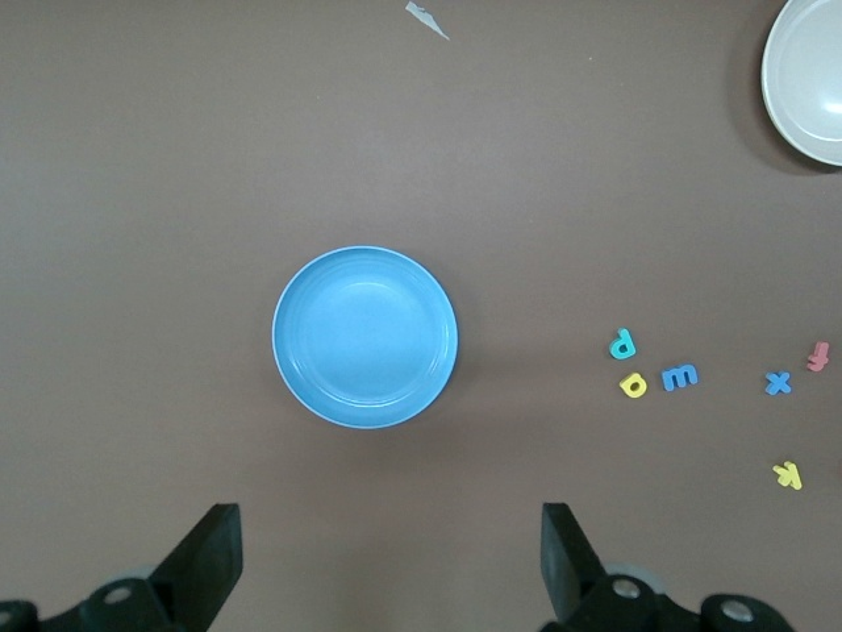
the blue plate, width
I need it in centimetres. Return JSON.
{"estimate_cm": 19.7}
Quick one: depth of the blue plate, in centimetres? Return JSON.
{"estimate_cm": 56.0}
